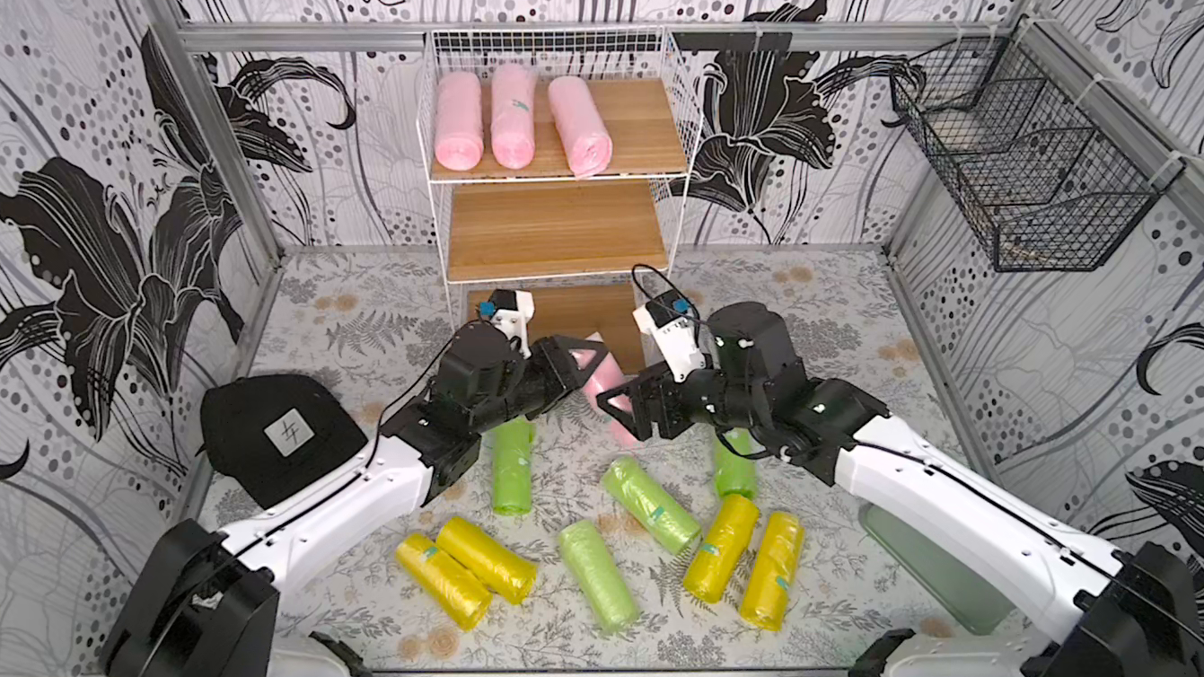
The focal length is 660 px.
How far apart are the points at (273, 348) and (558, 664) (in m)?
0.670
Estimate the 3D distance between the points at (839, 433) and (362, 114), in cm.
85.8
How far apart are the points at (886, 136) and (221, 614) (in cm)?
113.7
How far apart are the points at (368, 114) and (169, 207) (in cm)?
32.7
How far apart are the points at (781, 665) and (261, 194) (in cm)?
108.6
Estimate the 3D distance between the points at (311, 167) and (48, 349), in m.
0.517
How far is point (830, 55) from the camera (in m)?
0.987
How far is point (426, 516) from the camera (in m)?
0.912
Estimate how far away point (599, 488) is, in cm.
93.1
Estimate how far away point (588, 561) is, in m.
0.840
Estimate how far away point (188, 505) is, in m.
0.975
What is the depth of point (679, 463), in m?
0.959
